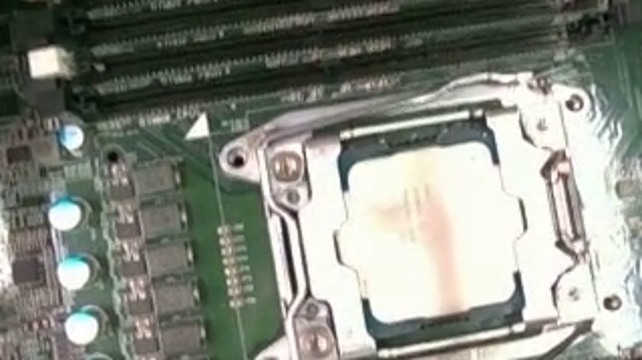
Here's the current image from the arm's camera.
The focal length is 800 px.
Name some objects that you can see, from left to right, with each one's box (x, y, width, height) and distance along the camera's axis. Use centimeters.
cylindrical capacitor: [48, 197, 39, 36]; 20.0 cm
cylindrical capacitor: [56, 255, 41, 37]; 19.9 cm
cylindrical capacitor: [64, 308, 39, 38]; 19.9 cm

